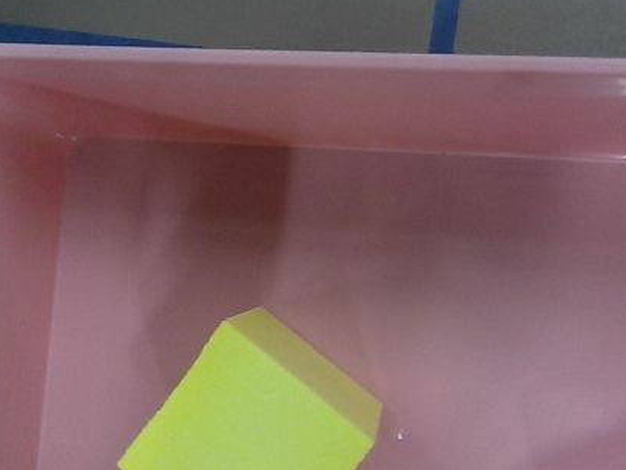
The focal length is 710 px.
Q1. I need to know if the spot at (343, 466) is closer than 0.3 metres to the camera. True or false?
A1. true

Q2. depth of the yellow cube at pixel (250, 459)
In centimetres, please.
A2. 22.7 centimetres, roughly.

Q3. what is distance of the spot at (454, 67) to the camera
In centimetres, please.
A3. 18.2 centimetres, roughly.

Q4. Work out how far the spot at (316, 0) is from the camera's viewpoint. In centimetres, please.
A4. Roughly 29.3 centimetres.

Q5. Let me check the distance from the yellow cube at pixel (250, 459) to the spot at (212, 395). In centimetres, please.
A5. Close to 2.3 centimetres.

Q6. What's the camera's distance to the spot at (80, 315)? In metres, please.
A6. Around 0.299 metres.

